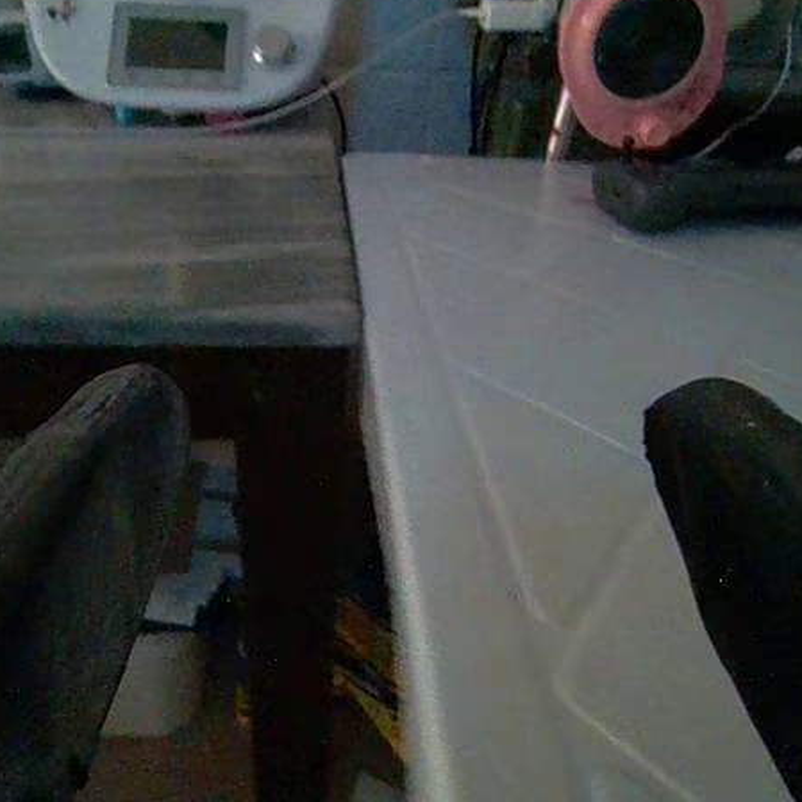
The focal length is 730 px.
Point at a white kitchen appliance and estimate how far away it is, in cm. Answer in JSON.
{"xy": [142, 25], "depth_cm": 61.4}
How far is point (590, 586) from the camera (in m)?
0.19
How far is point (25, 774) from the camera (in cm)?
6.3
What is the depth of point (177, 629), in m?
0.77
